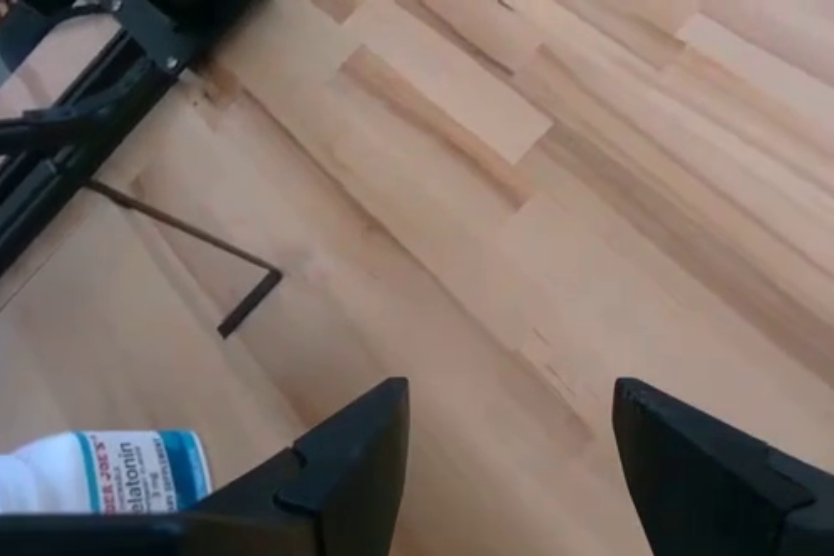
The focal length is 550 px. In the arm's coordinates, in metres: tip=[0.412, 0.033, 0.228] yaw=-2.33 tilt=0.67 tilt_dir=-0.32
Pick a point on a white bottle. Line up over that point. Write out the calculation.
White bottle: pixel (81, 471)
Going straight down, the gripper lands at: (610, 425)
Offset right in the picture ≈ -0.152 m
Offset up in the picture ≈ -0.019 m
Picture right, in the arm's axes = (cos(yaw), sin(yaw)) = (cos(-2.33), sin(-2.33)) = (-0.688, -0.725)
Picture up, in the arm's axes = (-sin(yaw), cos(yaw)) = (0.725, -0.688)
Move = offset right · picture right + offset up · picture up = -0.152 · (-0.688, -0.725) + (-0.019) · (0.725, -0.688) = (0.091, 0.123) m
Goal = tip + move = (0.412, 0.033) + (0.091, 0.123) = (0.503, 0.156) m
Length of the move = √(0.091² + 0.123²) = 0.153 m
Lined up before moving (within 0.02 m)? 0.153 ≥ 0.02, so no
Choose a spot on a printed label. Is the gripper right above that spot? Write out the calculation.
Printed label: pixel (144, 468)
Going straight down, the gripper lands at: (610, 425)
Offset right in the picture ≈ -0.152 m
Offset up in the picture ≈ -0.019 m
Picture right, in the arm's axes = (cos(yaw), sin(yaw)) = (cos(-2.33), sin(-2.33)) = (-0.688, -0.725)
Picture up, in the arm's axes = (-sin(yaw), cos(yaw)) = (0.725, -0.688)
Move = offset right · picture right + offset up · picture up = -0.152 · (-0.688, -0.725) + (-0.019) · (0.725, -0.688) = (0.091, 0.123) m
Goal = tip + move = (0.412, 0.033) + (0.091, 0.123) = (0.503, 0.156) m
Length of the move = √(0.091² + 0.123²) = 0.153 m
Lined up (within 0.02 m)? 0.153 ≥ 0.02, so no
